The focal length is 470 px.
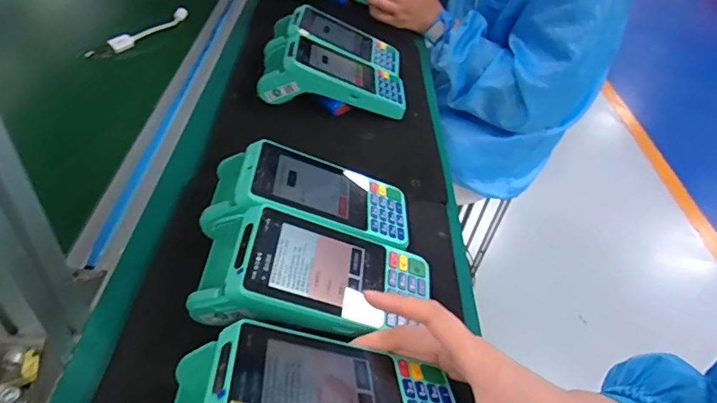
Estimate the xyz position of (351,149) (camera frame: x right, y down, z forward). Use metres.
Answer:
(-0.008, -0.058, 0.521)

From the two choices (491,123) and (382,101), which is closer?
(382,101)

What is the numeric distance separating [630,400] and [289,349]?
0.219 metres

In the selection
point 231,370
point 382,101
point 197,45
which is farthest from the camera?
point 197,45

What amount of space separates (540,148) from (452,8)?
0.327m

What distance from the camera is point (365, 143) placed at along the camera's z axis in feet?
1.734

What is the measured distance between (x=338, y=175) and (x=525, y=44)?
47.8 cm

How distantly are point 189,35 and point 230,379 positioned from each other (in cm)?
61.2

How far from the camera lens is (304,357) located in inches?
11.08

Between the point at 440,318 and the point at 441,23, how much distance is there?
0.607 metres

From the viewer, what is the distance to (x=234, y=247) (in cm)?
32.7

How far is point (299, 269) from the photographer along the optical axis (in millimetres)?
328

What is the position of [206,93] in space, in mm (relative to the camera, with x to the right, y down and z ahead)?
(-181, -129, 557)

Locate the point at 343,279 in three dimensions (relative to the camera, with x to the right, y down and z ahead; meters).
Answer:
(-0.011, 0.057, 0.338)

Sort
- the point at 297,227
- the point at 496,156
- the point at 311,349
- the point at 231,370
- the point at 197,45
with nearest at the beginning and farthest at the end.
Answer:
1. the point at 231,370
2. the point at 311,349
3. the point at 297,227
4. the point at 197,45
5. the point at 496,156

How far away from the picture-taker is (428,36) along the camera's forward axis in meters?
0.774

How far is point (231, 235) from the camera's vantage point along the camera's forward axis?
0.344 m

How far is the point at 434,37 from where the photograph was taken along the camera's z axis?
30.23 inches

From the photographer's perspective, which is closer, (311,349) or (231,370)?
(231,370)

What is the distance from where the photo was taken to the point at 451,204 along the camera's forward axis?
48.5cm

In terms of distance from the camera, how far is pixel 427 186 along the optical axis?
495mm

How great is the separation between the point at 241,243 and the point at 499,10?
65.5cm

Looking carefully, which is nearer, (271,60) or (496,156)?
(271,60)
